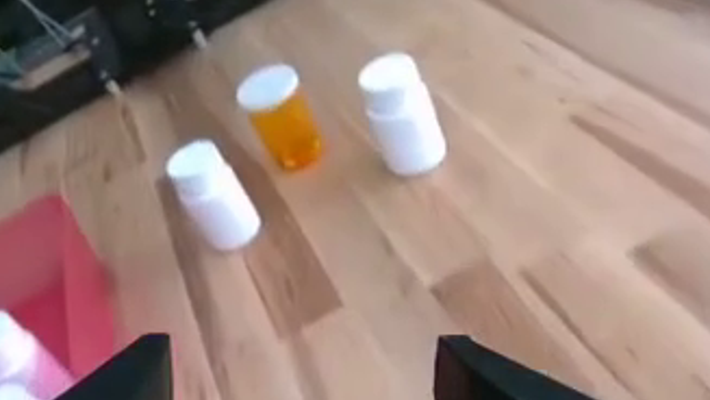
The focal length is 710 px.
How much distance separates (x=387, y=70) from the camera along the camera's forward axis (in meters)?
0.448

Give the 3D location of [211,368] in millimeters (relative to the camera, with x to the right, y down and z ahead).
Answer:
(-86, 100, 408)

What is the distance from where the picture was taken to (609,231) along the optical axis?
15.51 inches

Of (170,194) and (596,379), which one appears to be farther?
(170,194)

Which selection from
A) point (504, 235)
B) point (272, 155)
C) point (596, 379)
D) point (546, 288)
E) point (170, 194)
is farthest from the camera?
point (170, 194)

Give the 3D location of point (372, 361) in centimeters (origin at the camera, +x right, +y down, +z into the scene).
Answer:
(0.8, 8.6, 37.8)

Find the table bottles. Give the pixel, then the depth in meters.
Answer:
[283, 116], 0.491 meters

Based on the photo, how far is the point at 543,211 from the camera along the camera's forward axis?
417mm

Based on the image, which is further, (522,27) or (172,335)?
(522,27)

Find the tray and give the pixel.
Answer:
(51, 261)

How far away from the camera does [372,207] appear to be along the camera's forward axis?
468 millimetres

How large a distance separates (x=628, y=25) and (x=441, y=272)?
236 mm

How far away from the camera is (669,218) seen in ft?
1.274

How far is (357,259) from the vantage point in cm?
43.7

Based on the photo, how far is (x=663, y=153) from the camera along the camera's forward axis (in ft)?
1.386

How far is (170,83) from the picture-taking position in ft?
2.331

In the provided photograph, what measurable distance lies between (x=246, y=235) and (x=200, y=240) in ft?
0.143

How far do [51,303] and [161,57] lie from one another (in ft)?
1.140

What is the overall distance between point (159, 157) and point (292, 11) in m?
0.224
